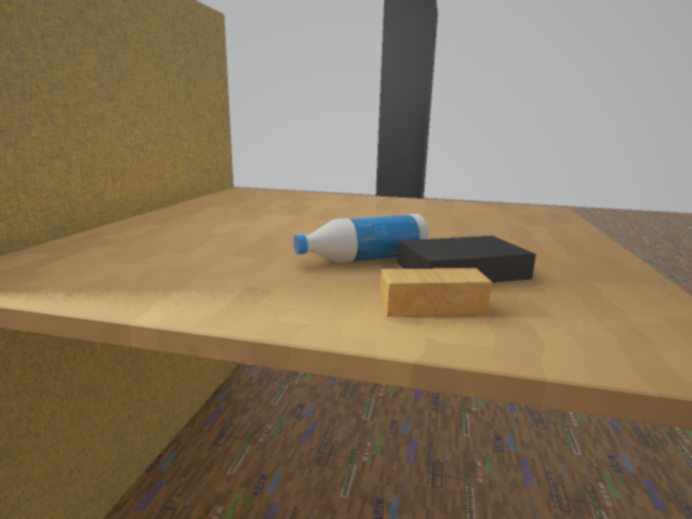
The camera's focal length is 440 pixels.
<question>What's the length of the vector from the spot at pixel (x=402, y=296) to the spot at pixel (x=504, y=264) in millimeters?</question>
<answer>195</answer>
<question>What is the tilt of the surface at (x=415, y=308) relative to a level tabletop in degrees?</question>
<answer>90</answer>
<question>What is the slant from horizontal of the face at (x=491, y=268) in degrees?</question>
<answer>90</answer>
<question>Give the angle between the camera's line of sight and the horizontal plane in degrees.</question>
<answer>18</answer>
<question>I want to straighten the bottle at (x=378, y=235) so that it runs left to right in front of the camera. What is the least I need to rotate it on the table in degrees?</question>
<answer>23</answer>
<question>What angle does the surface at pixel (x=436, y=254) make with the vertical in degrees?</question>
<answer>90</answer>
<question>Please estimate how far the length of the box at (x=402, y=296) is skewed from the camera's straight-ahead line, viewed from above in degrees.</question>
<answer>84</answer>
